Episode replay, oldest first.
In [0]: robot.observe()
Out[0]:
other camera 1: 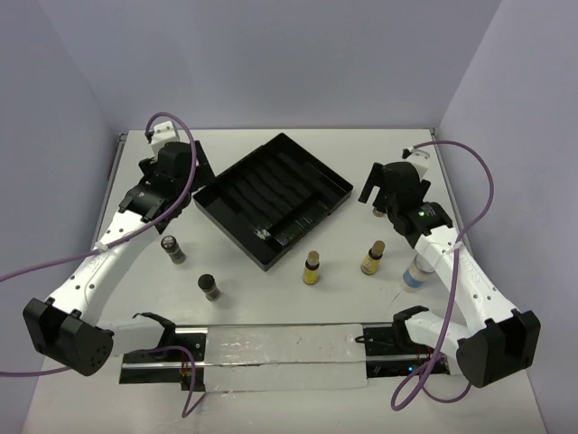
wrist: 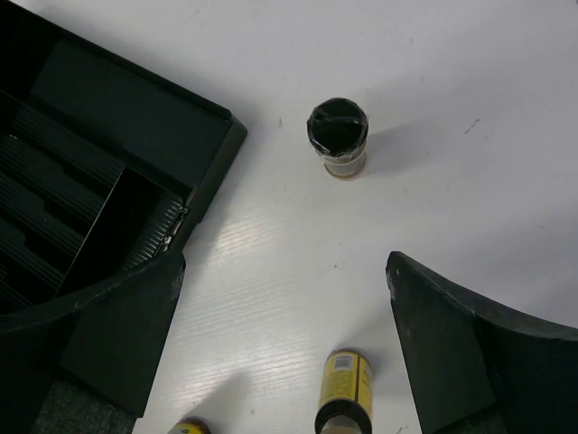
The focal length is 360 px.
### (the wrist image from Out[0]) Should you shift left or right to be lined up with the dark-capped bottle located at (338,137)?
right

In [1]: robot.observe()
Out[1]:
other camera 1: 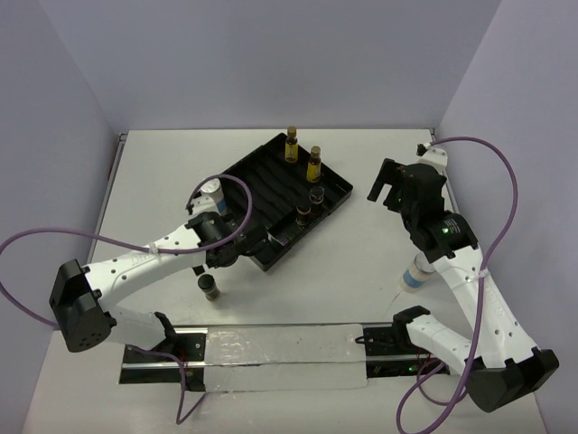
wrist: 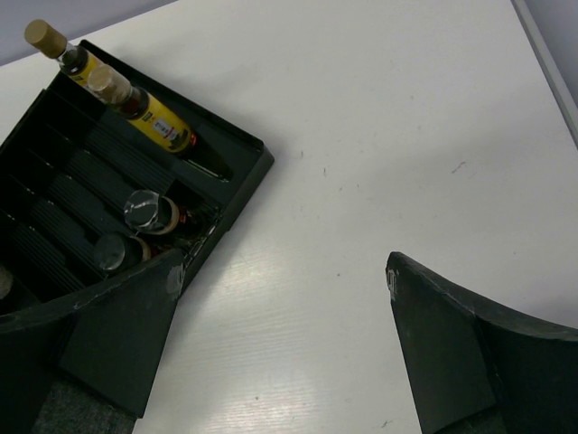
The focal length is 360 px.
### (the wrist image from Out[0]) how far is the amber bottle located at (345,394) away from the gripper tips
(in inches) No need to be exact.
6 in

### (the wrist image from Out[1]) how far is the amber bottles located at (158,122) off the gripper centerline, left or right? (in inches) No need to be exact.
left: 6 in

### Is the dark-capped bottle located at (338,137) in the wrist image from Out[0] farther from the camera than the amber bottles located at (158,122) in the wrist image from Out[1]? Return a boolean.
false

